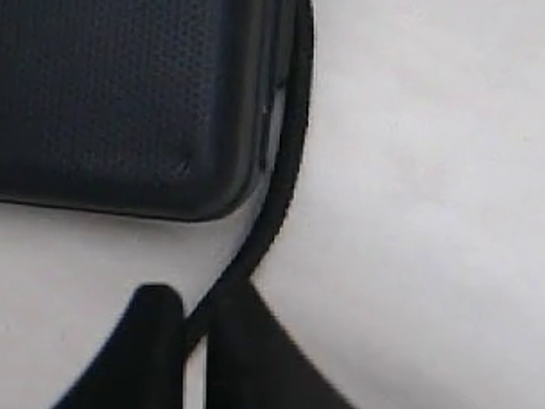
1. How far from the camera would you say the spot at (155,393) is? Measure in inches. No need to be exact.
3 in
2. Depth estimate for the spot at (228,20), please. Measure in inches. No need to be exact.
7 in
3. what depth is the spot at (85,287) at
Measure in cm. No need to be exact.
25 cm
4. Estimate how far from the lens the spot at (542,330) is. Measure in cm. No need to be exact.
24 cm
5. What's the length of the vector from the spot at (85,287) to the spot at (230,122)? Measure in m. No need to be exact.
0.08 m
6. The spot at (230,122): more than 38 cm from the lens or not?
No
